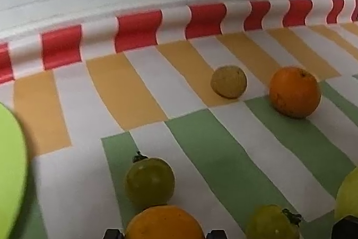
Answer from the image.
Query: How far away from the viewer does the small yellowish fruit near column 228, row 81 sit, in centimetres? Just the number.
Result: 24.7
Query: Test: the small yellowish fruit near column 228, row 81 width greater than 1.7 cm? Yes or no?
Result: Yes
